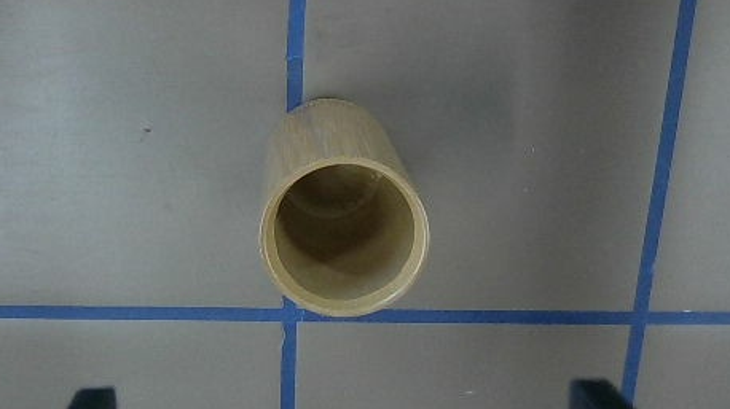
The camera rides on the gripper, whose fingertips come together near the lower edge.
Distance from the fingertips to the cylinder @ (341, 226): 29.8 cm.
